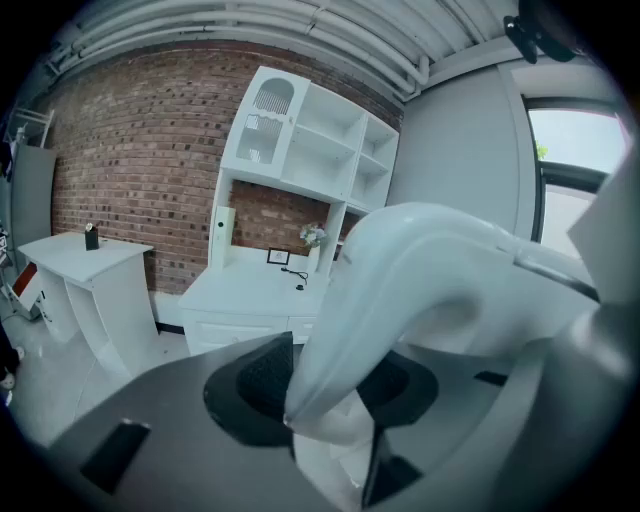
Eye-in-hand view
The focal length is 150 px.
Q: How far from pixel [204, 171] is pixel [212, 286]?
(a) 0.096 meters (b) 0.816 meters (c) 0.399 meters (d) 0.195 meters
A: (b)
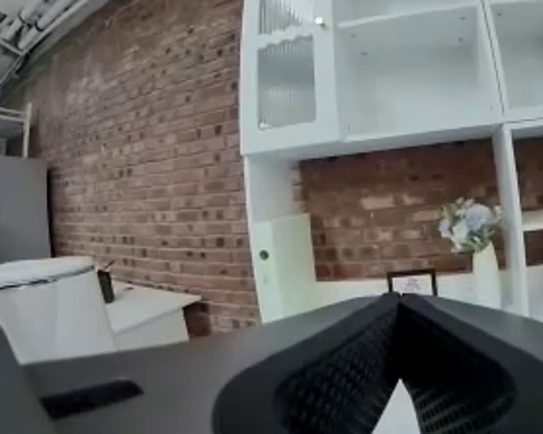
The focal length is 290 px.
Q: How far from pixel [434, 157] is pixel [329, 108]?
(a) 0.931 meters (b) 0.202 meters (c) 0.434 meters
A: (c)
